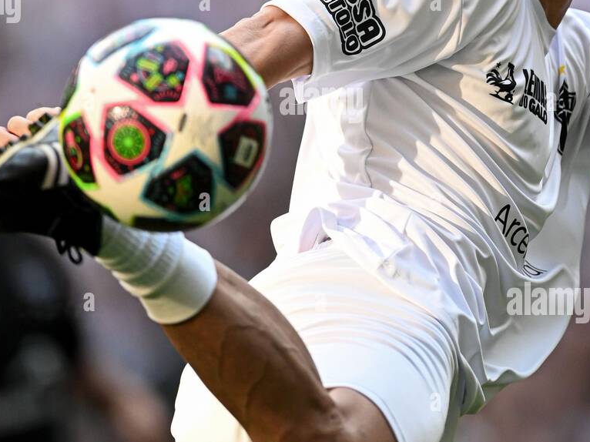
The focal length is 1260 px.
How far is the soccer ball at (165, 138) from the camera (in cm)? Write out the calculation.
Edge pixels: (58, 124), (272, 124)
Real size ≈ 27.4 cm
Size in the image = 272 − 58 = 214 px
Depth = focal length × real size / size in the image = 1260 × 27.4 / 214 = 161.3 cm
